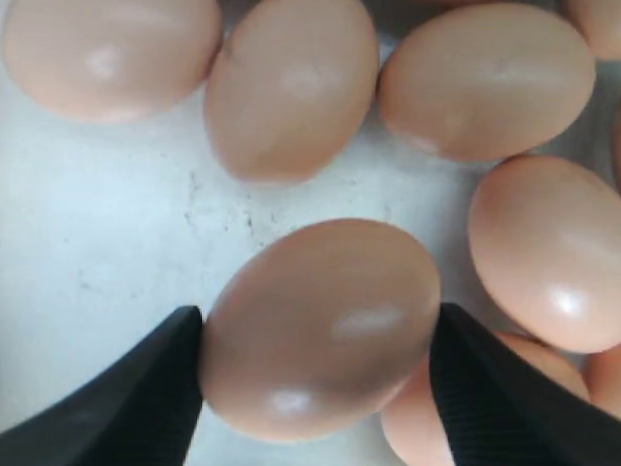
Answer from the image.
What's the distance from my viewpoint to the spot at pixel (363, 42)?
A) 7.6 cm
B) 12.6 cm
B)
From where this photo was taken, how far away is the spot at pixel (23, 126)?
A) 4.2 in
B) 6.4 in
B)
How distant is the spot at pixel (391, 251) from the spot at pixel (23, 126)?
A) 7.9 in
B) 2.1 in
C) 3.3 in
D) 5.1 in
D)
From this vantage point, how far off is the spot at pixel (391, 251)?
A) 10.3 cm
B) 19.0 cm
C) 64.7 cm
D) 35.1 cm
A)
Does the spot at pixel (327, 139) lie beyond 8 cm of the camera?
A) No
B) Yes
B)
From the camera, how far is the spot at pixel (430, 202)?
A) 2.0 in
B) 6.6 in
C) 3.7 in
B)
